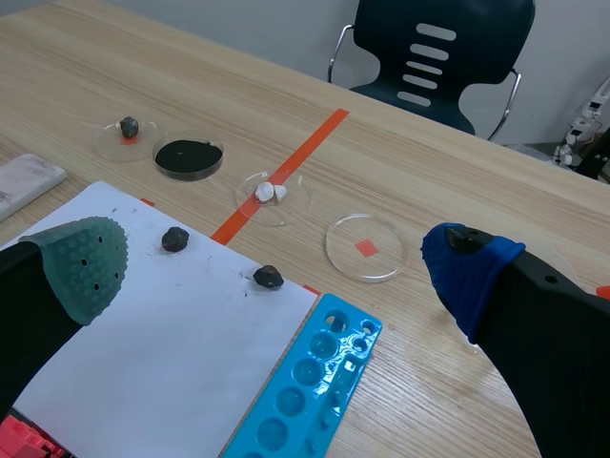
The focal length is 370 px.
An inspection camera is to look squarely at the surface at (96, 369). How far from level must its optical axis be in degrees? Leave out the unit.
90

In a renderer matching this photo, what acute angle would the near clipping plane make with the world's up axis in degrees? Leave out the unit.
50

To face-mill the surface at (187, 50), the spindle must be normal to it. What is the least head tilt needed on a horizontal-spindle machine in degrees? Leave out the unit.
90

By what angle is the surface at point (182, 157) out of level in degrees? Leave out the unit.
3

